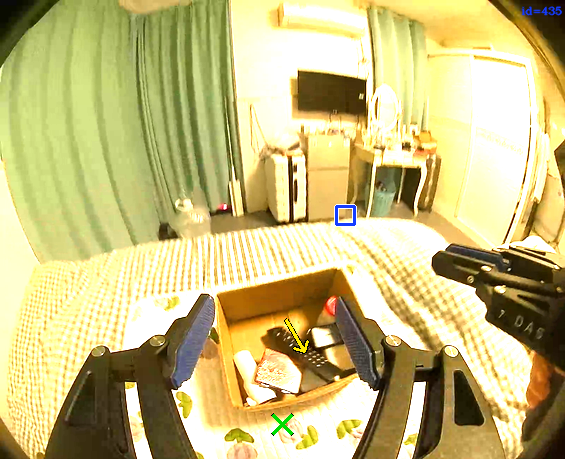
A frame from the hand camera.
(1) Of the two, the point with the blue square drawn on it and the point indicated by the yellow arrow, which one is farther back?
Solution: the point with the blue square drawn on it
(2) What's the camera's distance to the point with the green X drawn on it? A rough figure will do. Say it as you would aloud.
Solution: twenty-six centimetres
